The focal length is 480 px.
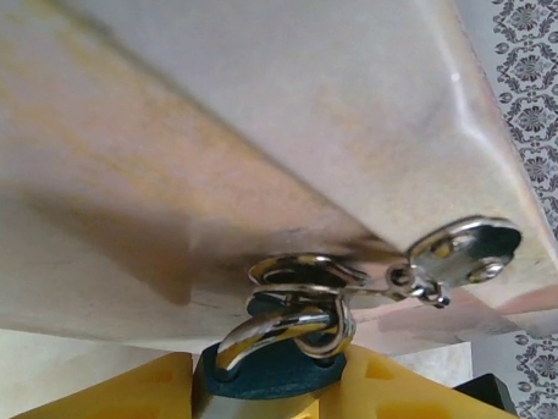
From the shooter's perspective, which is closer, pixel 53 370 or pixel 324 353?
pixel 324 353

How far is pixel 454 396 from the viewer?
0.074 meters

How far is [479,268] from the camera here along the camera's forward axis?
0.071 metres

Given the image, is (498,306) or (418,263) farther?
(498,306)

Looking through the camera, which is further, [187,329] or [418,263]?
[187,329]

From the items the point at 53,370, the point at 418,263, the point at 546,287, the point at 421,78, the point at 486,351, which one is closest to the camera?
the point at 421,78

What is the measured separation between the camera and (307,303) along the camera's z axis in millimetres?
70

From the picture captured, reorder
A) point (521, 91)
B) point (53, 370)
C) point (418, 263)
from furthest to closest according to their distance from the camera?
1. point (521, 91)
2. point (53, 370)
3. point (418, 263)

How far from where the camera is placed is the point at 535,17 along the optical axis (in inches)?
22.16

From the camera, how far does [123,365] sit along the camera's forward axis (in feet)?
0.558

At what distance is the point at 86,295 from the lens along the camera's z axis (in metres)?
0.085

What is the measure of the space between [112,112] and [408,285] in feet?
0.159

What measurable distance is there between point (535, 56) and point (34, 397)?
0.612 m

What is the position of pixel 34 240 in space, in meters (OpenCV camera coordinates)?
(-0.034, 0.004, 0.066)

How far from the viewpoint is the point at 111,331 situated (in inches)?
4.26

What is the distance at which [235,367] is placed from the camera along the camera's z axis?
7.2 cm

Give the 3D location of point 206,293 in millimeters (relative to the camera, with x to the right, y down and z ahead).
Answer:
(-13, 15, 87)

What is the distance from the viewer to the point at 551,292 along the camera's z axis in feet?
0.312

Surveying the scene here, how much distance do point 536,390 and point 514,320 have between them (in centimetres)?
58.1

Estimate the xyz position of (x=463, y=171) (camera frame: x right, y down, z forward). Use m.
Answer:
(0.021, -0.004, 0.054)

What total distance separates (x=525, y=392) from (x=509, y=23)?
1.475 ft
